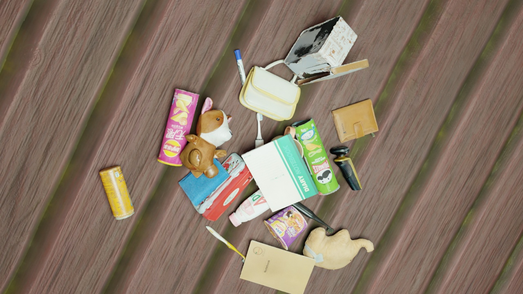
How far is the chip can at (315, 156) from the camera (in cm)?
114.6
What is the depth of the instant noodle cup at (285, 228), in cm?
114.8
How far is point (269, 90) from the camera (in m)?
1.06
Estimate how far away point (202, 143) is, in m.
0.98
